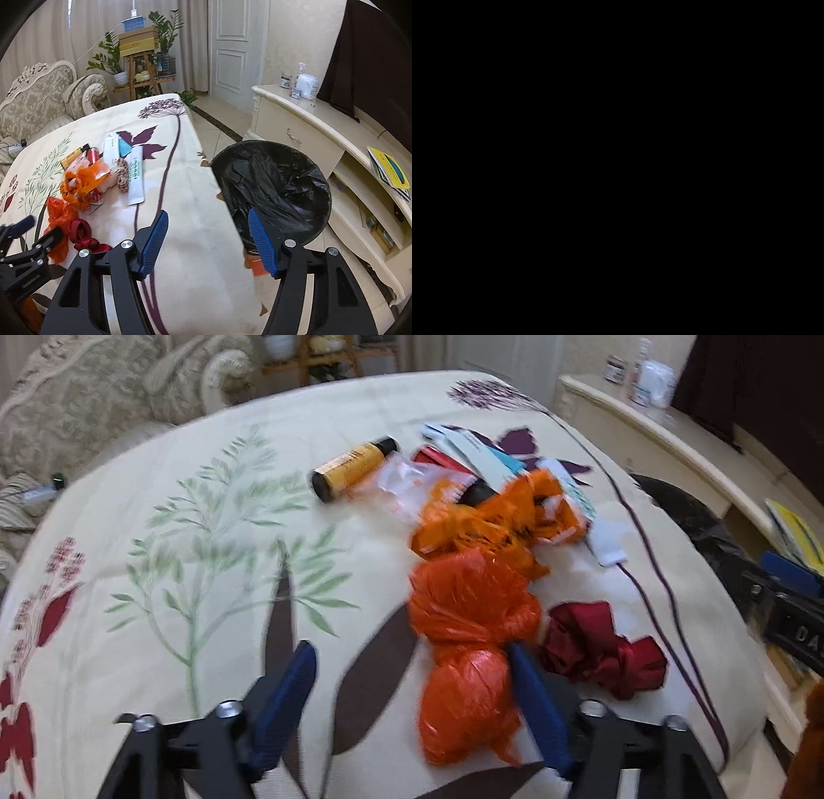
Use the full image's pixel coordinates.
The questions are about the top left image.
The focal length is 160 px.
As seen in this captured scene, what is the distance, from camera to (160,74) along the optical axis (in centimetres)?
113.0

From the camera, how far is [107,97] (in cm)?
102.3

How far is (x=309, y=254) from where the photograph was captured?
6.4 centimetres

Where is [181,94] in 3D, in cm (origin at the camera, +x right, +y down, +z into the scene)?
(-25.2, -73.5, 134.7)

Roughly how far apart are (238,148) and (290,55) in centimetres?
127.3

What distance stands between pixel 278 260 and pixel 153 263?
6.8cm

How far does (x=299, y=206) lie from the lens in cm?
33.1

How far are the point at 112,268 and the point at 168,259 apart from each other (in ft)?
0.29

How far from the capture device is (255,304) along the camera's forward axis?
10.2cm

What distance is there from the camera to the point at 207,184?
0.19 m

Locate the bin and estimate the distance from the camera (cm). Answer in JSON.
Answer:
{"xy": [278, 185], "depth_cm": 38.5}

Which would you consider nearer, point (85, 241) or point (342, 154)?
point (85, 241)

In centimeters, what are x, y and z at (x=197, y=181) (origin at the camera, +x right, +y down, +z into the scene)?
(-1.2, 1.1, 19.5)

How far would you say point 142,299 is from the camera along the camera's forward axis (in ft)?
0.33

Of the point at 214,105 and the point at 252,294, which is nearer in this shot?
the point at 252,294

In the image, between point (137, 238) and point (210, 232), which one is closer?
point (137, 238)

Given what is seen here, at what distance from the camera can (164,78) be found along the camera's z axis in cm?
112.7

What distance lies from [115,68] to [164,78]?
0.49 m
